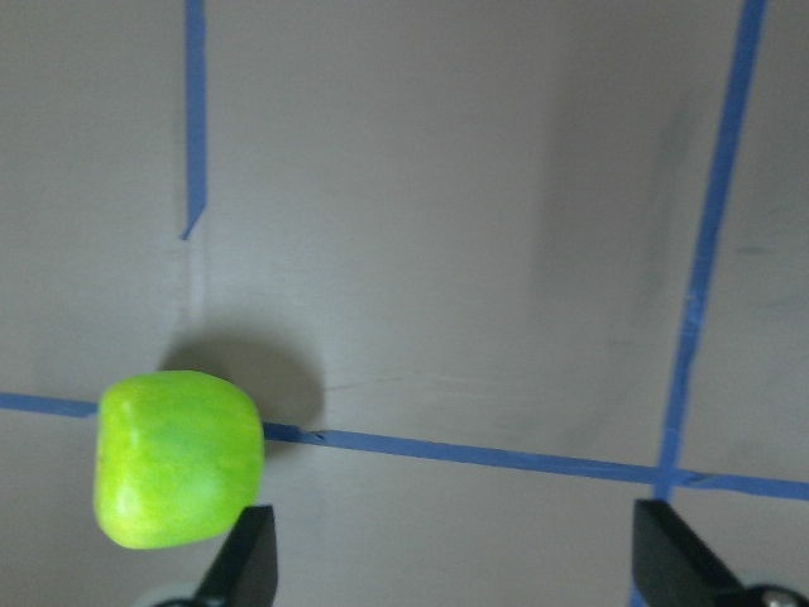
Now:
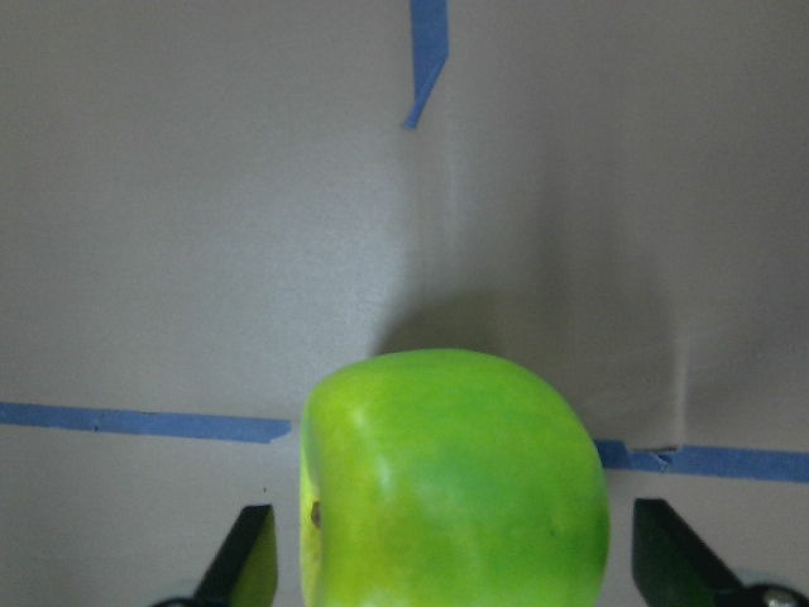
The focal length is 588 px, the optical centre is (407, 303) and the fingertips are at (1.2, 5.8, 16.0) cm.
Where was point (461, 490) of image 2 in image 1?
[171, 445]
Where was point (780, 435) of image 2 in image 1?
[383, 427]
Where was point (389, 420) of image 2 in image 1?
[140, 409]
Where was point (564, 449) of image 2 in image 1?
[235, 428]
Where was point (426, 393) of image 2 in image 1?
[162, 397]
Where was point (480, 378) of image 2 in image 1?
[196, 390]
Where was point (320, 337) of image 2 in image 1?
[124, 354]
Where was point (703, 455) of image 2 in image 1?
[343, 436]
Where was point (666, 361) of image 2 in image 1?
[322, 384]
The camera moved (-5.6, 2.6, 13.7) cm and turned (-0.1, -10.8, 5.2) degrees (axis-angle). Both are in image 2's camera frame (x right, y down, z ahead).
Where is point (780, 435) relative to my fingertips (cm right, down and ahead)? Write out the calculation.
Same point in image 1: (383, 427)
Lens distortion: small
Corrected for the turn = (383, 427) rotated by (0.1, 10.8, -5.2) degrees = (506, 424)
Disparity in x = 506 - 780 = -274 px
Pixels from centre = 506 - 407 = 99 px
Depth = (focal length * move right - pixels from centre * move ahead) / disparity = (588 * (-5.6) - 99 * 13.7) / (-274) = (-3292.8 - 1356.3) / (-274) = -4649.1 / (-274) = 17.0 cm
Right of the camera = (x - centre x) * depth / focal length = (780 - 407) * 17.0 / 588 = 10.8 cm
Down from the camera = (y - centre y) * depth / focal length = (435 - 303) * 17.0 / 588 = 3.8 cm
From the fingertips = (right, down, depth) - fingertips = (10.8, 3.8, 17.0) - (1.2, 5.8, 16.0) = (9.6, -2.0, 1.0) cm
Between the fingers? no
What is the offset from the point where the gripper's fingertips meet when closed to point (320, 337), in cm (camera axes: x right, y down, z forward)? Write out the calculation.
Same point in image 1: (124, 354)
Lens distortion: small
Corrected for the turn = (124, 354) rotated by (0.1, 10.8, -5.2) degrees = (256, 369)
Disparity in x = 256 - 320 = -64 px
Pixels from centre = 256 - 407 = -151 px
Depth = (focal length * move right - pixels from centre * move ahead) / disparity = (588 * (-5.6) - (-151) * 13.7) / (-64) = (-3292.8 - (-2068.7)) / (-64) = -1224.1 / (-64) = 19.1 cm
Right of the camera = (x - centre x) * depth / focal length = (320 - 407) * 19.1 / 588 = -2.8 cm
Down from the camera = (y - centre y) * depth / focal length = (337 - 303) * 19.1 / 588 = 1.1 cm
From the fingertips = (right, down, depth) - fingertips = (-2.8, 1.1, 19.1) - (1.2, 5.8, 16.0) = (-4.0, -4.7, 3.1) cm
Between the fingers? no
